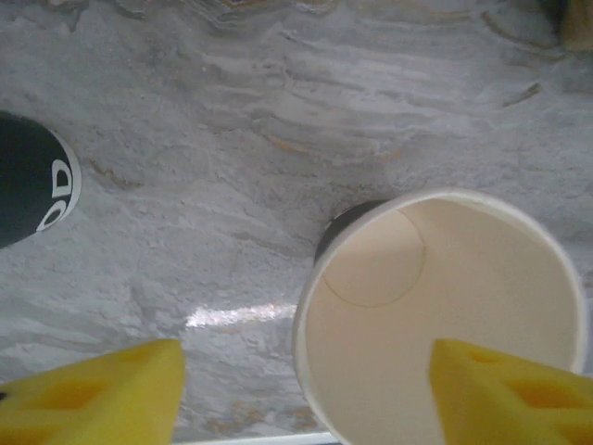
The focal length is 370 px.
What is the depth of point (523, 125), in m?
0.204
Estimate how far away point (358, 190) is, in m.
0.209
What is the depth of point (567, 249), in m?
0.216
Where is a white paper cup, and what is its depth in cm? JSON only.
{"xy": [439, 263], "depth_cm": 20.3}
